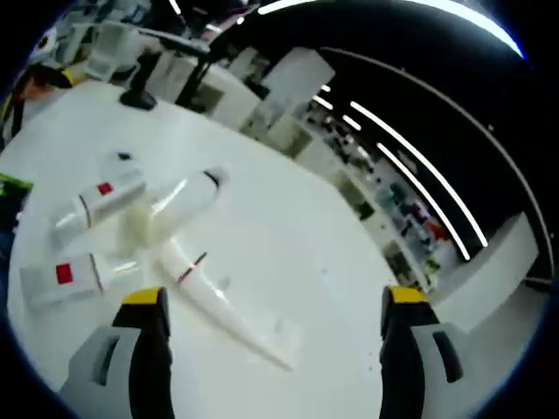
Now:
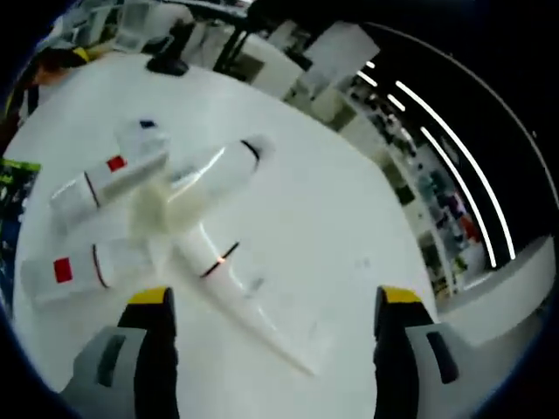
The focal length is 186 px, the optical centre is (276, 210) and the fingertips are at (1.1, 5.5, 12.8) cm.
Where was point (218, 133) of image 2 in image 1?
[185, 164]
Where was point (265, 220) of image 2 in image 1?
[228, 235]
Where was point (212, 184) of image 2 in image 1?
[181, 207]
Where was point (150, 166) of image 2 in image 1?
[133, 191]
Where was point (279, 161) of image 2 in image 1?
[239, 186]
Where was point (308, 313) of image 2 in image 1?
[274, 313]
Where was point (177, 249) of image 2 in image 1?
[157, 259]
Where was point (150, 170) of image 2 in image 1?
[133, 195]
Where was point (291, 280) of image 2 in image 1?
[255, 284]
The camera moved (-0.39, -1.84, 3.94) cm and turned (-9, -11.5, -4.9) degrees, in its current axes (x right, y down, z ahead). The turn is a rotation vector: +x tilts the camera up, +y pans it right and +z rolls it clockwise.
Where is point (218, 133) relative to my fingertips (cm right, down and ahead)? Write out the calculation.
Match in image 1: (185, 164)
Lens distortion: too large to triangulate
Estimated depth ≈ 24.2 cm
Right of the camera ≈ -8.3 cm
Down from the camera ≈ -11.0 cm
From the fingertips = (right, down, depth) − fingertips = (-8.3, -11.0, 24.2) − (1.1, 5.5, 12.8) = (-9.4, -16.5, 11.4) cm
Between the fingers? no
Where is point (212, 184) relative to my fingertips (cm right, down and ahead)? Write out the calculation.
Match in image 1: (181, 207)
Lens distortion: too large to triangulate
Estimated depth ≈ 19.2 cm
Right of the camera ≈ -6.9 cm
Down from the camera ≈ -2.8 cm
From the fingertips = (right, down, depth) − fingertips = (-6.9, -2.8, 19.2) − (1.1, 5.5, 12.8) = (-8.0, -8.3, 6.4) cm
Between the fingers? no
